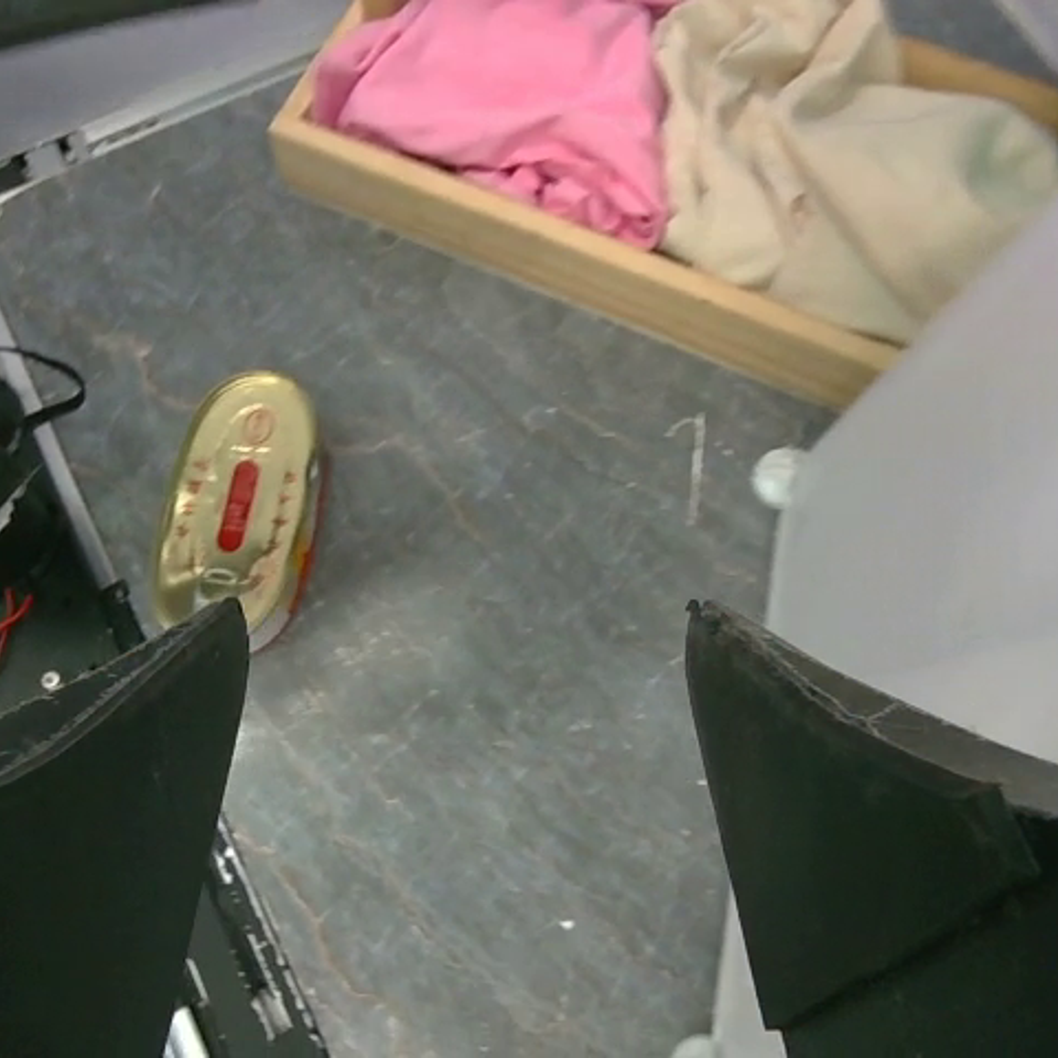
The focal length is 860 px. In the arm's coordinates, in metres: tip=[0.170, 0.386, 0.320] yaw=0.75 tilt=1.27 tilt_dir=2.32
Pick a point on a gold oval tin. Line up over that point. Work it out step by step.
Gold oval tin: at (236, 534)
Where the gripper would land: (459, 790)
Offset right in the picture ≈ -0.112 m
Offset up in the picture ≈ 0.118 m
Picture right, in the arm's axes = (cos(yaw), sin(yaw)) = (cos(0.75), sin(0.75)) = (0.732, 0.682)
Picture up, in the arm's axes = (-sin(yaw), cos(yaw)) = (-0.682, 0.732)
Move = offset right · picture right + offset up · picture up = -0.112 · (0.732, 0.682) + 0.118 · (-0.682, 0.732) = (-0.162, 0.010) m
Goal = tip + move = (0.170, 0.386) + (-0.162, 0.010) = (0.008, 0.396) m
Distance to move = √((-0.162)² + 0.010²) = 0.162 m
Lined up before moving (within 0.02 m)? 0.162 ≥ 0.02, so no
